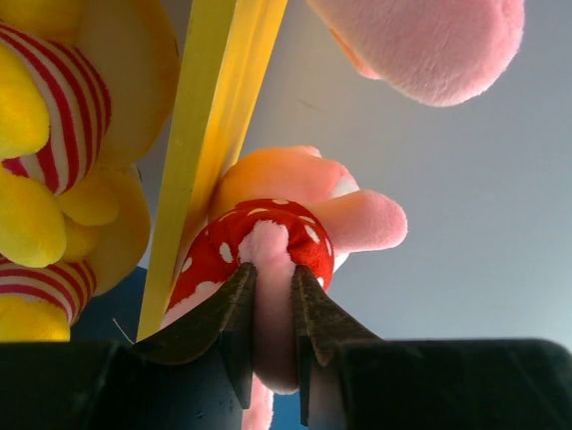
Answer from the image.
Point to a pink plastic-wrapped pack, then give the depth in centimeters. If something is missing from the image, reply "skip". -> skip
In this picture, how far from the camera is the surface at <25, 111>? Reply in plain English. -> About 12.9 centimeters from the camera.
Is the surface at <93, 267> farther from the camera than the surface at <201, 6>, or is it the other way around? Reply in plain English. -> The farther one is the surface at <93, 267>.
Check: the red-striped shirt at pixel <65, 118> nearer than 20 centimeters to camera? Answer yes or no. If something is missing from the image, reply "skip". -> yes
